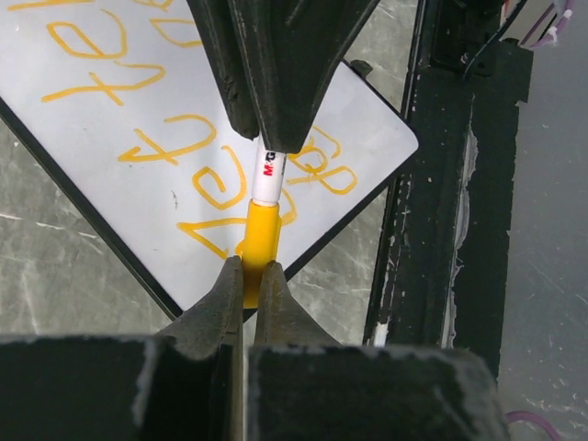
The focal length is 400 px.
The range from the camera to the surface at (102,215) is 18 cm.
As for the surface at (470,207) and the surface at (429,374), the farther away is the surface at (470,207).
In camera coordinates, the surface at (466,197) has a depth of 40 cm.
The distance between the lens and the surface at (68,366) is 3 cm.
